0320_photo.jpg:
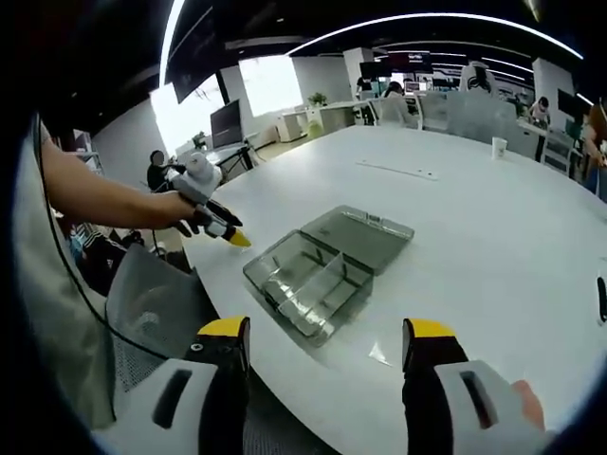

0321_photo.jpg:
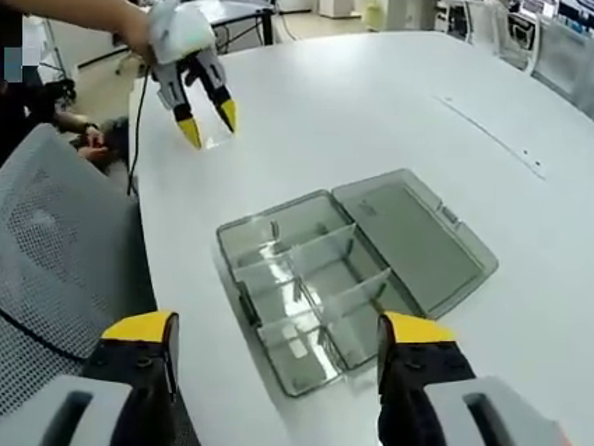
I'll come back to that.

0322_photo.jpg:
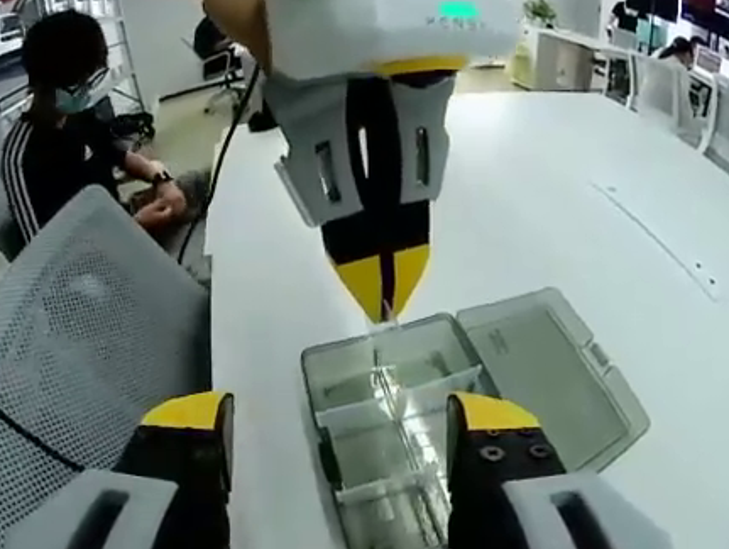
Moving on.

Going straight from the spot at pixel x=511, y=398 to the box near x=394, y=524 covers 12 centimetres.
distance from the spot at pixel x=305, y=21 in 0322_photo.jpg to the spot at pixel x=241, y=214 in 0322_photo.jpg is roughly 41 centimetres
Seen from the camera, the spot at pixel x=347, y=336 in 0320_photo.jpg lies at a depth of 22 centimetres.
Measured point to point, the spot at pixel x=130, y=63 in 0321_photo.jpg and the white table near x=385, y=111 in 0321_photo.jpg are 382 centimetres apart.
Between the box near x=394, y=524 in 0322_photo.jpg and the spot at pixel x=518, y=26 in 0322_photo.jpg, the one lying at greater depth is the box near x=394, y=524 in 0322_photo.jpg.
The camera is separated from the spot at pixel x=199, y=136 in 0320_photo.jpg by 241 centimetres.
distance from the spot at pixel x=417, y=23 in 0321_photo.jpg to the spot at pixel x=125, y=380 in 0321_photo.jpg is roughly 435 centimetres
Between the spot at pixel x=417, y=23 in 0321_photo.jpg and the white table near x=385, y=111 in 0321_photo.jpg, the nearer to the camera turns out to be the white table near x=385, y=111 in 0321_photo.jpg.
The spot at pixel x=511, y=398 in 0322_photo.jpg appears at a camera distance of 24 centimetres.
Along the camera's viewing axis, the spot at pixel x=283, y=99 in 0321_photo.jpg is 51 centimetres out.
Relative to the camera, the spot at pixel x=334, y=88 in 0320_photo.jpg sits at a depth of 456 centimetres.
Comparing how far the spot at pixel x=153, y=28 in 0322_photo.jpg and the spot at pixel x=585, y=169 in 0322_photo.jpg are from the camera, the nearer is the spot at pixel x=585, y=169 in 0322_photo.jpg.
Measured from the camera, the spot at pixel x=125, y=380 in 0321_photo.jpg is 6 centimetres away.
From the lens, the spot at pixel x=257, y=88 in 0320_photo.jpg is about 359 centimetres away.
